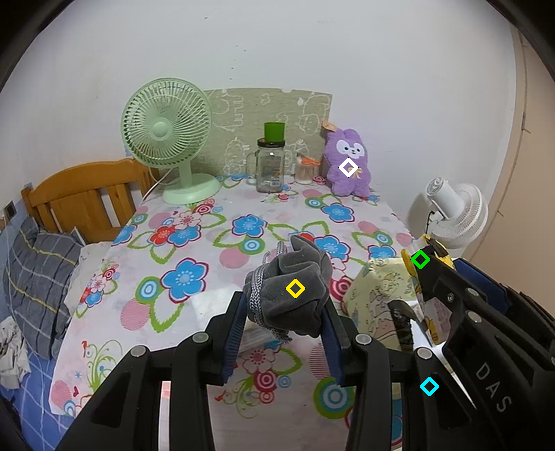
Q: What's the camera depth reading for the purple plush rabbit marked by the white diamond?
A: around 54.8 centimetres
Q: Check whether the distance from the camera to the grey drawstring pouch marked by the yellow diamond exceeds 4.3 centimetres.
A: yes
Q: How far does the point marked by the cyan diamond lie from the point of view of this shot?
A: around 4.4 centimetres
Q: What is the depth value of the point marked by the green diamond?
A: around 11.1 centimetres
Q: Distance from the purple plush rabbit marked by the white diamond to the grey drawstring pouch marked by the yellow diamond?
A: around 53.6 centimetres
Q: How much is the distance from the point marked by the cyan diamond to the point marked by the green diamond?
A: around 8.6 centimetres
